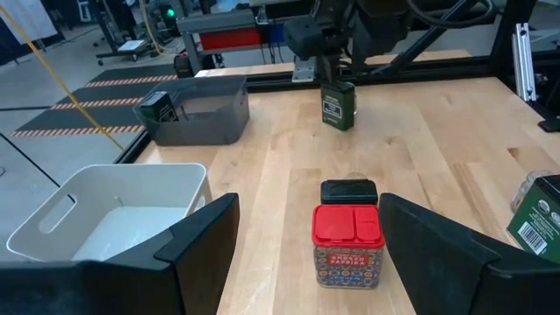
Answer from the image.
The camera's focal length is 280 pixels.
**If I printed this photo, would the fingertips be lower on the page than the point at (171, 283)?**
no

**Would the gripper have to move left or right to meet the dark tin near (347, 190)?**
right

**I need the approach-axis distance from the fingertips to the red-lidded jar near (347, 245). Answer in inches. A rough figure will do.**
approximately 4 in

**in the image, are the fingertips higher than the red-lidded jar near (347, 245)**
yes

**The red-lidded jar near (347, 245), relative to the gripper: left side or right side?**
right

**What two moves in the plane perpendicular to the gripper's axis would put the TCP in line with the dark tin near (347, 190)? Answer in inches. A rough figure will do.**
right by 2 in and down by 3 in

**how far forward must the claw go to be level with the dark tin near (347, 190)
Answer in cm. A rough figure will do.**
approximately 17 cm

